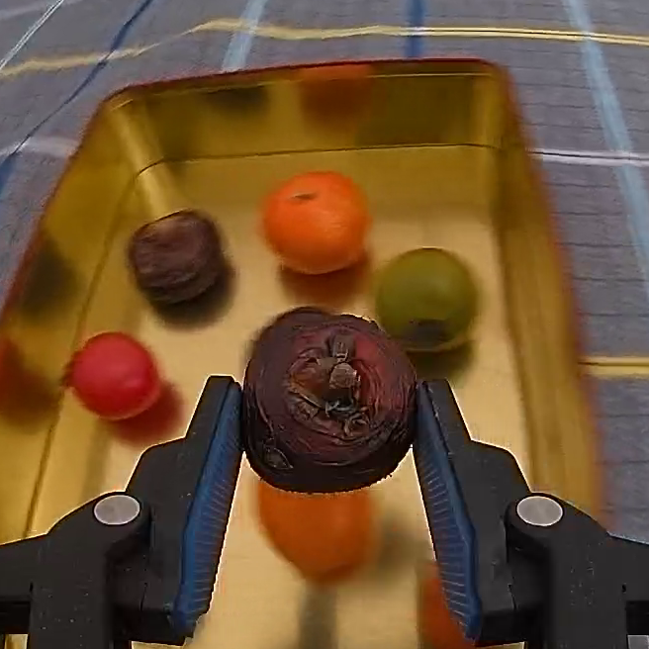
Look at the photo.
Q: For a time-of-flight sensor at the lens, would the red tomato seen at (x=115, y=380) or the dark brown wrinkled fruit seen at (x=329, y=389) return its echo later? Answer the red tomato seen at (x=115, y=380) or the dark brown wrinkled fruit seen at (x=329, y=389).
A: the red tomato
Q: If the robot turned its wrist camera as little as possible so that the red tomato seen at (x=115, y=380) ended up dead centre, would it turn right or left?
A: left
Q: Flicking between left and right images of a stereo camera here, which would appear to jump more: the red tomato seen at (x=115, y=380) or the dark brown wrinkled fruit seen at (x=329, y=389)?
A: the dark brown wrinkled fruit
Q: Sweeping your eyes left to right across the picture, which one do you see second, the red tomato seen at (x=115, y=380) or the orange fruit seen at (x=313, y=220)?
A: the orange fruit
